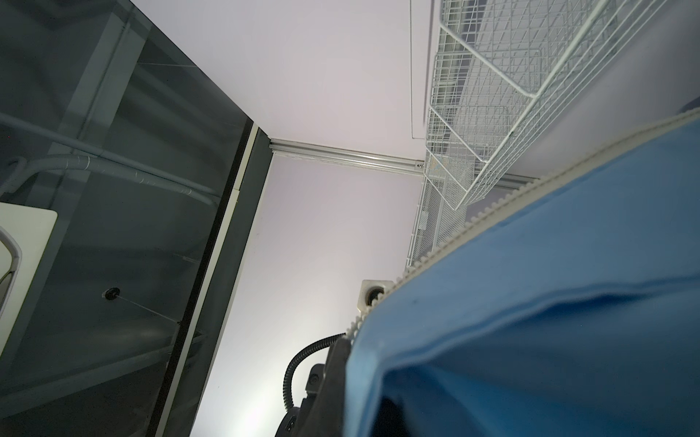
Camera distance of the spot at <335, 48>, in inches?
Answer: 16.7
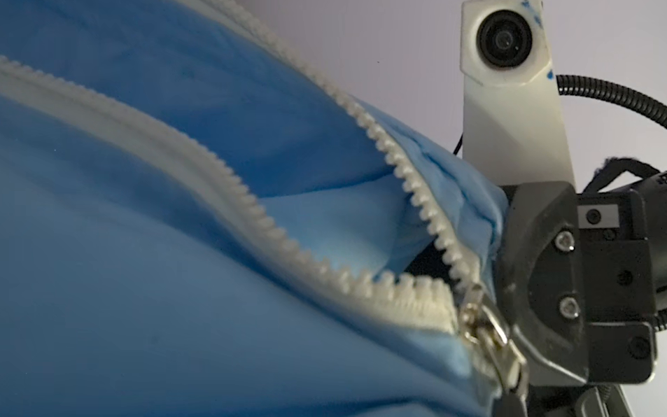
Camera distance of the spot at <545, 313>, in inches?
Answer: 5.0
